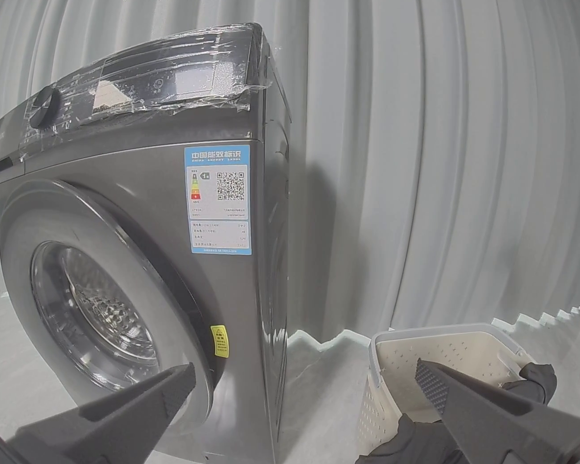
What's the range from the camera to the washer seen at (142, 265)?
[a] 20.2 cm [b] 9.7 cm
[a] 20.2 cm
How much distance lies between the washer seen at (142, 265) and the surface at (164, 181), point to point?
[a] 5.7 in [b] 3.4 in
[b] 3.4 in
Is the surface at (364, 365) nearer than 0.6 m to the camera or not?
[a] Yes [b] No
[b] No
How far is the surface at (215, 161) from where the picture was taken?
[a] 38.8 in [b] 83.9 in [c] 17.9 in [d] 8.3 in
[d] 8.3 in
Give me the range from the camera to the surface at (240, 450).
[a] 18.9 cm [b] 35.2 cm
[b] 35.2 cm
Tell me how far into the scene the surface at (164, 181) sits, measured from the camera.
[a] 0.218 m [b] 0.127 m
[a] 0.218 m
